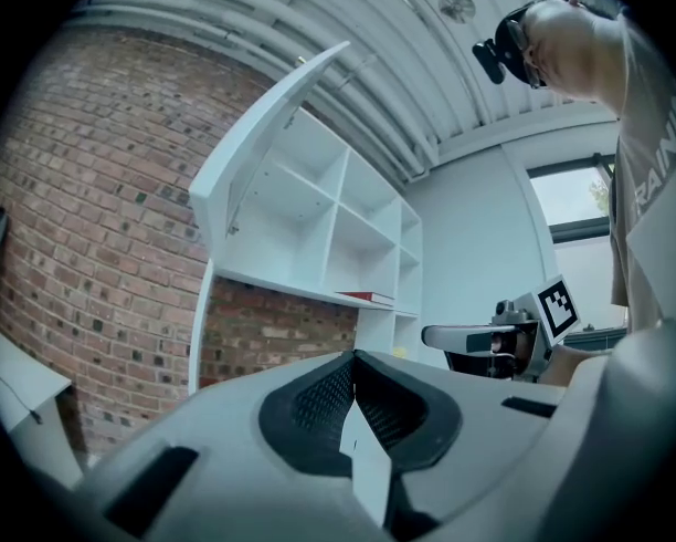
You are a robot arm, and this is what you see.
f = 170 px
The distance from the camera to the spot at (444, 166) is 52.0 inches.
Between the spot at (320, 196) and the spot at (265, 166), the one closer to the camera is the spot at (265, 166).
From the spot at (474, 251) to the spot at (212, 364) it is 62.7 inches.
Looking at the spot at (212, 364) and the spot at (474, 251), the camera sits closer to the spot at (212, 364).
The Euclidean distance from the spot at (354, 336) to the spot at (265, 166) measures 36.5 inches.
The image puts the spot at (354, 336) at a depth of 37.6 inches.
